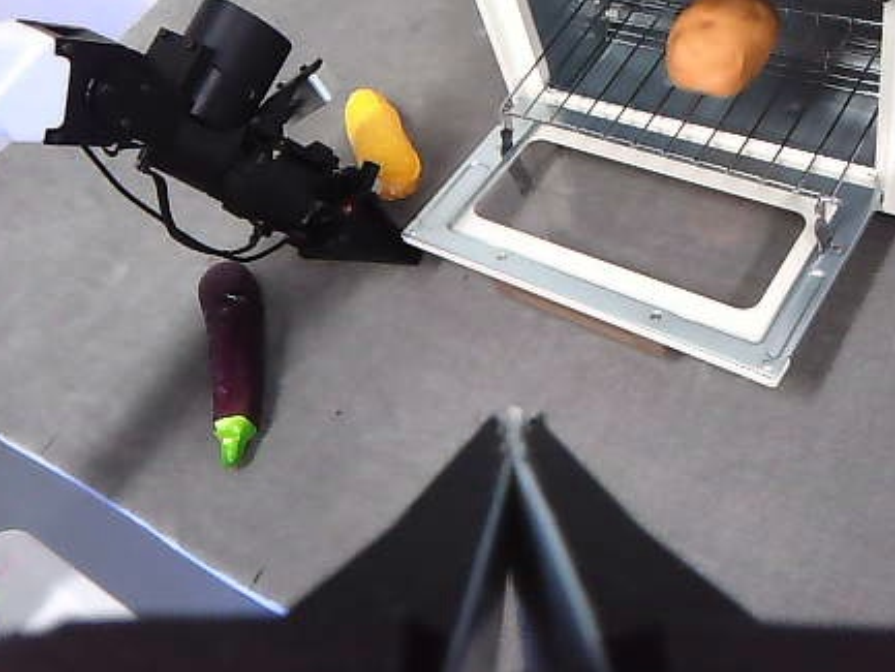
Check whether the purple eggplant located at <232, 354> measures more than 2 cm from side to side. Yes
Depth estimate for the purple eggplant located at <232, 354>, please. 66.4 cm
I want the one farther from the camera, the glossy yellow-orange vegetable located at <383, 137> or the potato located at <726, 40>. The glossy yellow-orange vegetable
